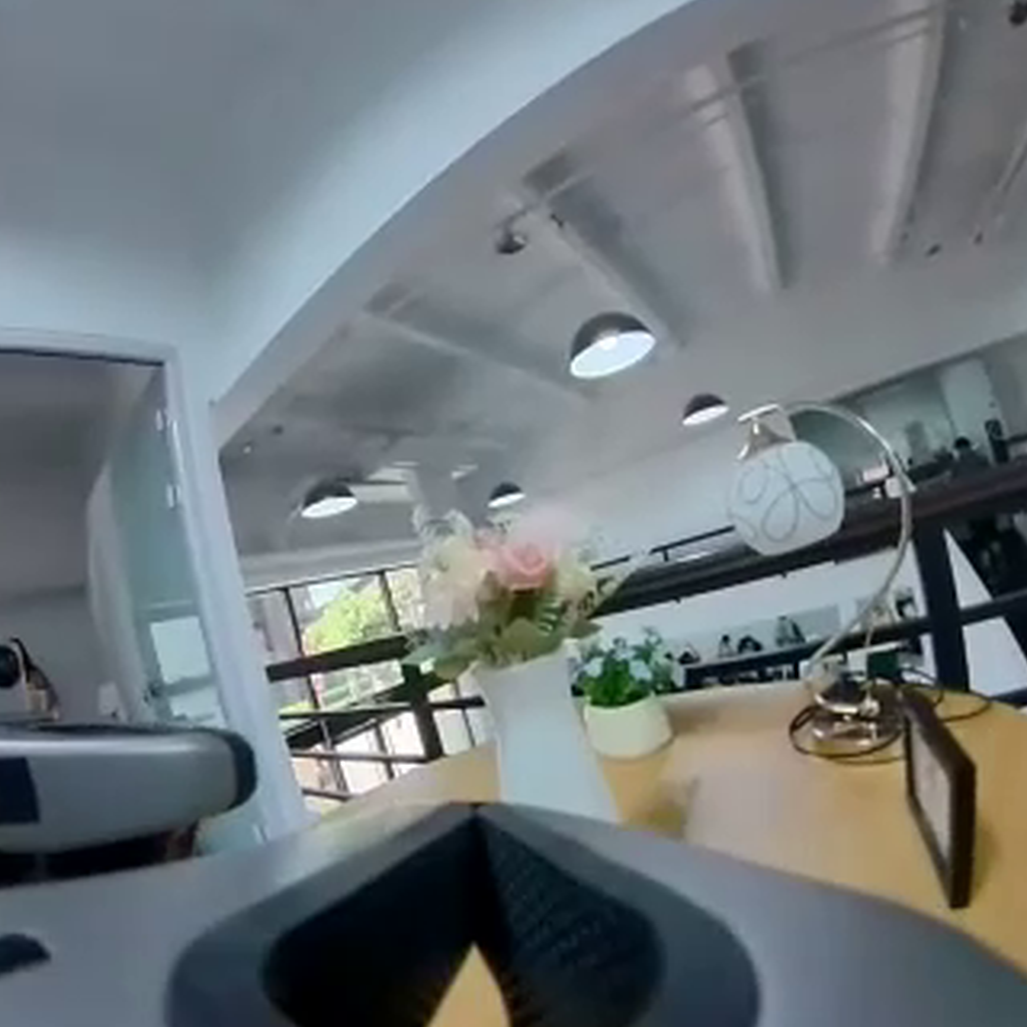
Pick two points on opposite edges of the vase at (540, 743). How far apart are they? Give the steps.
Actual size ≈ 6.1 cm
Edge pixels: (498, 754), (586, 733)
Apparent size = √((586 - 498)² + (754 - 733)²) = 90 px
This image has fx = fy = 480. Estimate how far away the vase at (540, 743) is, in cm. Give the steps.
Distance from the camera = focal length · actual size / apparent size = 480 · 6.1 / 90 = 32.5 cm
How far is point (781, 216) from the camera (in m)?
3.262
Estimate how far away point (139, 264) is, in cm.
160.1
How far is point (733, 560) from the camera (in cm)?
79.7
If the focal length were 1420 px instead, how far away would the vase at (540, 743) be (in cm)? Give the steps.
Distance from the camera = focal length · actual size / apparent size = 1420 · 6.1 / 90 = 96.2 cm
